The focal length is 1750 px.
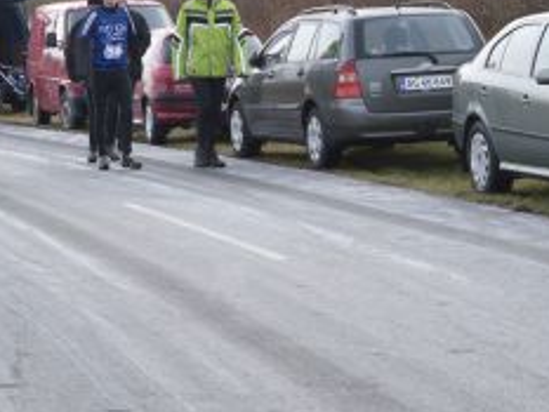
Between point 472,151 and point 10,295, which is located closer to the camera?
point 10,295

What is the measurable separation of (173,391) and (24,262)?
14.7 ft

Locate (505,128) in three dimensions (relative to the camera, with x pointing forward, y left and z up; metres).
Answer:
(15.32, -2.03, 0.68)

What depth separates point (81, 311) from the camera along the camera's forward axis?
978 centimetres

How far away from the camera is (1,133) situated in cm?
2735

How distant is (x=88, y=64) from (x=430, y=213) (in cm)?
624

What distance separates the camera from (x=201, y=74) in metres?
20.0

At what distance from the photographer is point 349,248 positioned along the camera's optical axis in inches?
479

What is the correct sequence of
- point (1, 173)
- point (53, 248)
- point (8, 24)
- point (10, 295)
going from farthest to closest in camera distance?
1. point (8, 24)
2. point (1, 173)
3. point (53, 248)
4. point (10, 295)

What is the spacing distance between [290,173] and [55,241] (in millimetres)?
6320

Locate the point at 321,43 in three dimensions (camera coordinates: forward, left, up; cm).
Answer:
(1916, -52, 179)

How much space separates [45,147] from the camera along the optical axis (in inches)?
929

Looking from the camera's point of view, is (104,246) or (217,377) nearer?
(217,377)

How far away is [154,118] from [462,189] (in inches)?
333

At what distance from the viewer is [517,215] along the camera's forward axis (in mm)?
14172

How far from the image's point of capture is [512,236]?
12.7 meters

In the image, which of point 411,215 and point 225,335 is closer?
point 225,335

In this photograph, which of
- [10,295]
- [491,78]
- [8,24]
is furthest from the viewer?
[8,24]

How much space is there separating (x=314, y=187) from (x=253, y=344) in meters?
8.43

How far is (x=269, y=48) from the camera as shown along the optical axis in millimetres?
20797

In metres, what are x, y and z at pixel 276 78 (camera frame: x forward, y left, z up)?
(20.28, -0.03, 1.48)

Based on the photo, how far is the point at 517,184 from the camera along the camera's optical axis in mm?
16780

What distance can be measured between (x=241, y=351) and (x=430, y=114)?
1016cm
